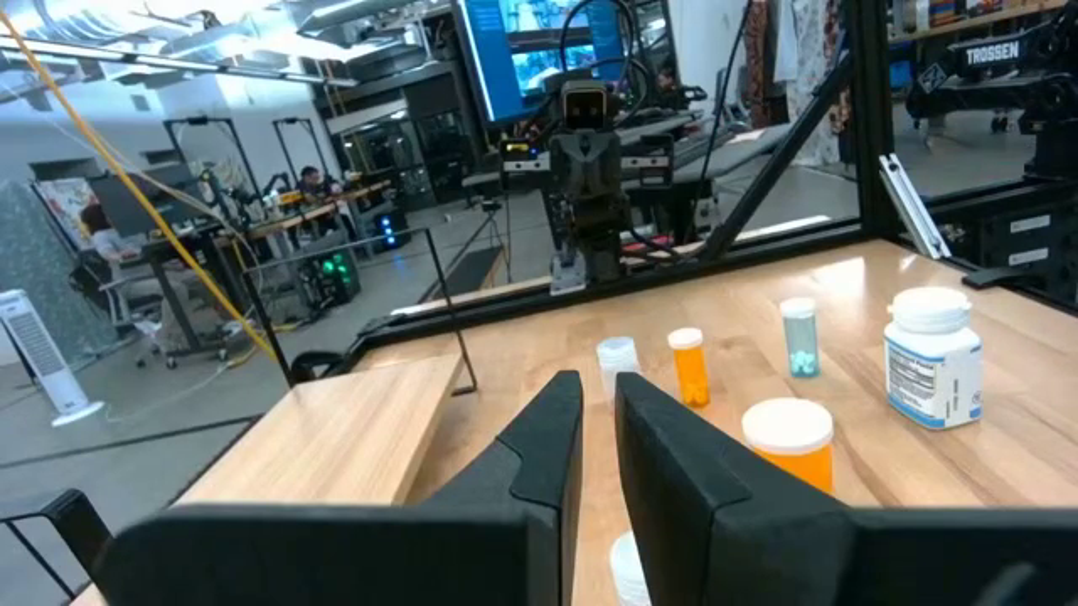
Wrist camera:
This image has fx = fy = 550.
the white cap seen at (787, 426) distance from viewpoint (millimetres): 283
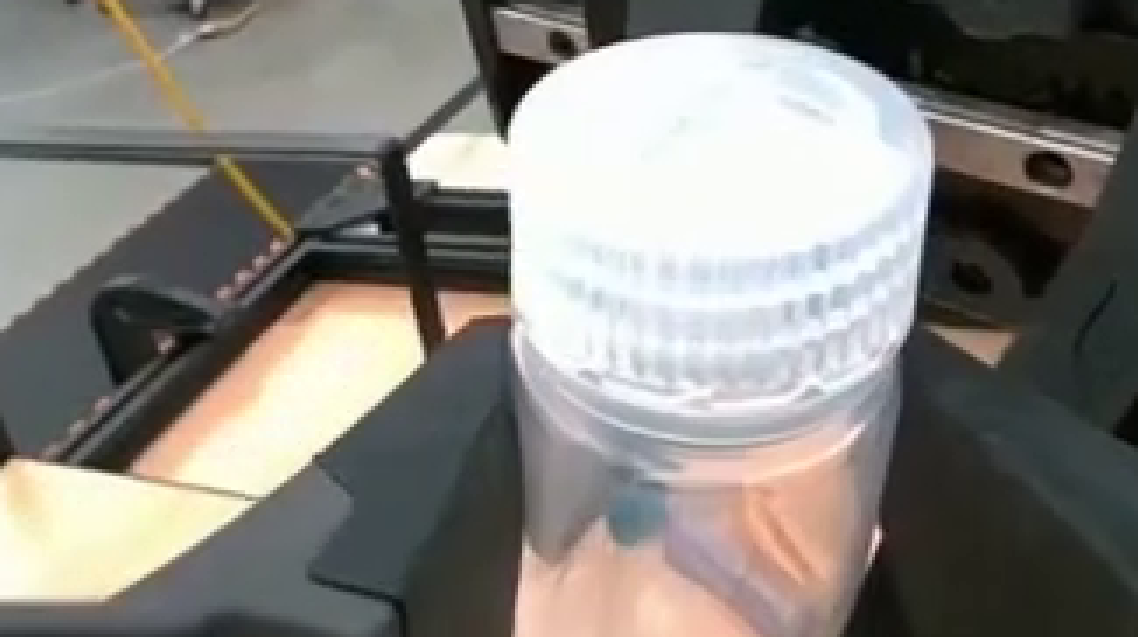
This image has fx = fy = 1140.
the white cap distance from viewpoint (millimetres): 84
